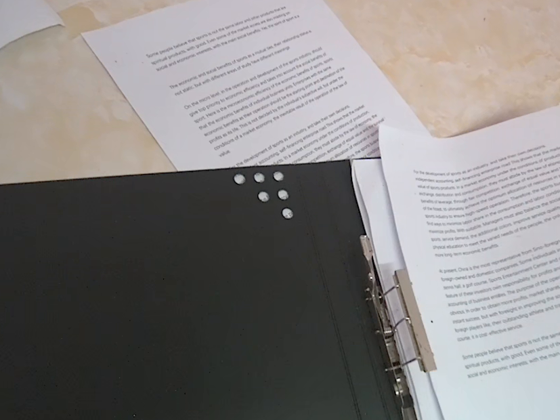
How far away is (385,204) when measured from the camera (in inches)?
13.87

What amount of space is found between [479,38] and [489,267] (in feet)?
0.85

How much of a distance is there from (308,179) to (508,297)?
0.18m

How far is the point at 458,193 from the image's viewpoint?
37.4 centimetres

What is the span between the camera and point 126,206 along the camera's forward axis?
0.32m

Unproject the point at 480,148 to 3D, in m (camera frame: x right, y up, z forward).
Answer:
(0.184, 0.052, 0.398)

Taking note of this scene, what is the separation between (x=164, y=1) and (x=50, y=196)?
186 millimetres

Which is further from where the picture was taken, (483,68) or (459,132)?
(483,68)

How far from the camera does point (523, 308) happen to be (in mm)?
326

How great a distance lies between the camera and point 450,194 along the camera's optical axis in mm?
373

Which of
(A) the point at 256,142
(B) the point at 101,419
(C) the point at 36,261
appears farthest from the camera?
(A) the point at 256,142

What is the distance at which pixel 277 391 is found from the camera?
28.2 cm

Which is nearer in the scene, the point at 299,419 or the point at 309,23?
the point at 299,419

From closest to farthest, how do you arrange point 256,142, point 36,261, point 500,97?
point 36,261
point 256,142
point 500,97

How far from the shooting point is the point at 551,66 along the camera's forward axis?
0.49m

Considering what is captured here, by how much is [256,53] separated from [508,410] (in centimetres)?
33.1

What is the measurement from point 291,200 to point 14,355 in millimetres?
191

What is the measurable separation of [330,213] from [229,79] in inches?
5.20

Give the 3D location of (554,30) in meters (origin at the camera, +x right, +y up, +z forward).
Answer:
(0.329, 0.200, 0.518)

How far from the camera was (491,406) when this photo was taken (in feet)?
0.97

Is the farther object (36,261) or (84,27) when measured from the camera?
(84,27)

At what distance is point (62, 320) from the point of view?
0.924 feet

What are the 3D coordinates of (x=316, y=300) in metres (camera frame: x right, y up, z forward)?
(0.027, -0.060, 0.313)
